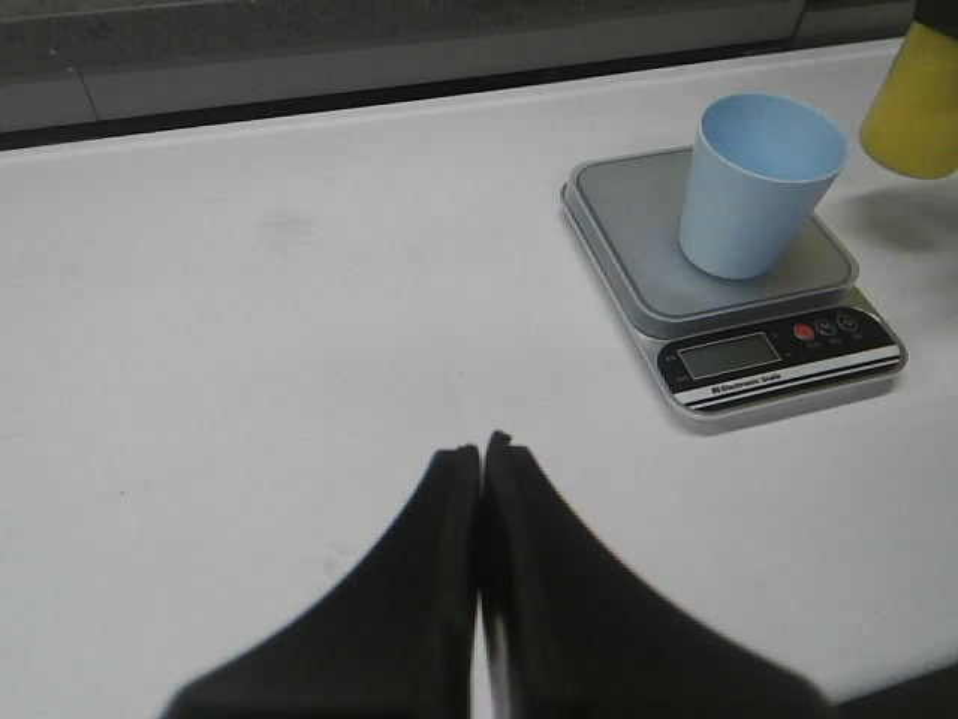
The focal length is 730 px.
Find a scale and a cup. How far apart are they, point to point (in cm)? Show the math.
Scale: pixel (734, 348), depth ≈ 41.9 cm
Cup: pixel (767, 153), depth ≈ 42.0 cm
Offset across the image ≈ 11.2 cm
Depth offset = 42.0 − 41.9 = 0.1 cm
Total distance = √(offset across the image² + depth offset²) = √(11.2² + 0.1²) = 11.2 cm
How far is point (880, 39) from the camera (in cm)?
70.6
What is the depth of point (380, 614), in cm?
7.3
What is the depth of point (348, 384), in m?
0.419
